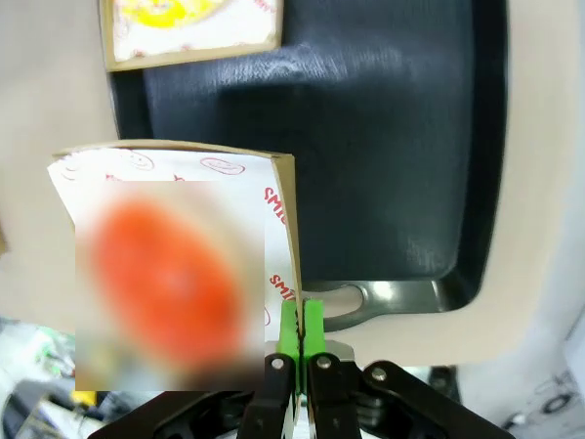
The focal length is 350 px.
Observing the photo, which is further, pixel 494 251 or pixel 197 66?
pixel 494 251

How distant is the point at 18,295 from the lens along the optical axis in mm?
434

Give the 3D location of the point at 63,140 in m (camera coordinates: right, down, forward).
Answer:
(-0.227, -0.080, 0.296)

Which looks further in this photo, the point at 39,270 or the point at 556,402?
the point at 556,402

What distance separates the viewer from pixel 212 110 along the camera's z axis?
0.847ft

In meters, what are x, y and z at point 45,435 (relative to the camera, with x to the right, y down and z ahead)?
(-2.188, 1.887, 2.143)

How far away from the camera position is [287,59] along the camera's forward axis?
233mm

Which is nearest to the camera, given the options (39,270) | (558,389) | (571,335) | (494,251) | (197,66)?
(197,66)

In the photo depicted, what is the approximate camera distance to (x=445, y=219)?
0.270 m

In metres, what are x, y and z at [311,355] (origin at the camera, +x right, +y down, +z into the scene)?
(0.006, 0.043, 0.107)

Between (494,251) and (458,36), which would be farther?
(494,251)

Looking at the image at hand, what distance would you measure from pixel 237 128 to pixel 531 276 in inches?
11.84

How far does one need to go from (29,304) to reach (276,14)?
532 mm

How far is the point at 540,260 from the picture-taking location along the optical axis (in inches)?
10.90

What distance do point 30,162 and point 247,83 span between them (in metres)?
0.269

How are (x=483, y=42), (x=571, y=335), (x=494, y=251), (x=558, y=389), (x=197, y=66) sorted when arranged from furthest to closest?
(x=558, y=389) → (x=571, y=335) → (x=494, y=251) → (x=197, y=66) → (x=483, y=42)

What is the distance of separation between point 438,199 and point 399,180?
0.117 ft

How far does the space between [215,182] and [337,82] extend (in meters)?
0.148

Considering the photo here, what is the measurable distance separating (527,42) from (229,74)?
0.745ft

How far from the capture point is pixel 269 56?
9.20 inches

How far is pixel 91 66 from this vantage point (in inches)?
10.18

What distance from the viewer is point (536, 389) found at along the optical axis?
5.107 feet

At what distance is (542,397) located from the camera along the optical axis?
1.583m
